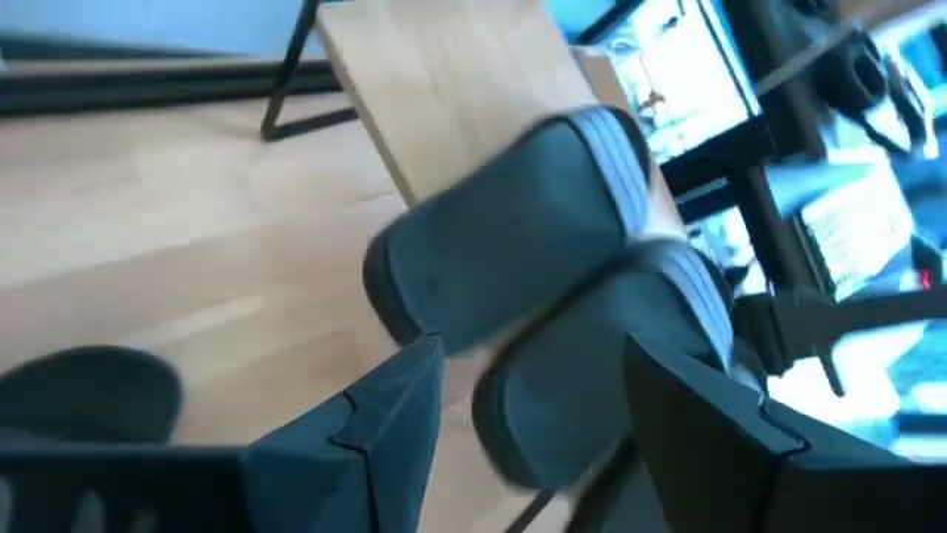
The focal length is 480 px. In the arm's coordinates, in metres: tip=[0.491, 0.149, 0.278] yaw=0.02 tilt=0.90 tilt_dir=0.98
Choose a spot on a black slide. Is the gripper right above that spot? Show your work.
Black slide: pixel (484, 253)
Spot straight below the gripper: (252, 411)
Offset right in the picture ≈ 0.065 m
Offset up in the picture ≈ 0.073 m
Picture right, in the arm's axes = (cos(yaw), sin(yaw)) = (cos(0.02), sin(0.02)) = (1.000, 0.020)
Picture up, in the arm's axes = (-sin(yaw), cos(yaw)) = (-0.020, 1.000)
Move = offset right × picture right + offset up × picture up = 0.065 × (1.000, 0.020) + 0.073 × (-0.020, 1.000) = (0.064, 0.074) m
New position = tip + move = (0.491, 0.149) + (0.064, 0.074) = (0.555, 0.223) m
Distance to move = √(0.064² + 0.074²) = 0.098 m
Lined up (within 0.02 m)? 0.098 ≥ 0.02, so no
